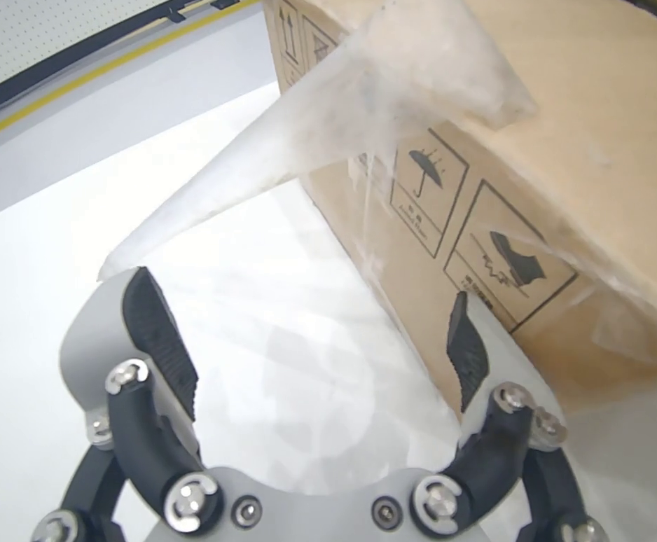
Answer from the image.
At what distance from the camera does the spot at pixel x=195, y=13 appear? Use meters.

Roughly 1.887 m

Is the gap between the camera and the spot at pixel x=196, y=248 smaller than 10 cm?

No

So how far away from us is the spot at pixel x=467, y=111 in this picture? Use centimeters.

Roughly 9.0 cm

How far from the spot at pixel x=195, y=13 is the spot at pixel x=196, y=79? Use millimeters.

Roughly 704 mm

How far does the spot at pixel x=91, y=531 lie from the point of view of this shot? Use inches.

Roughly 2.4 in

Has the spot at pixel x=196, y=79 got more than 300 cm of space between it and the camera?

No

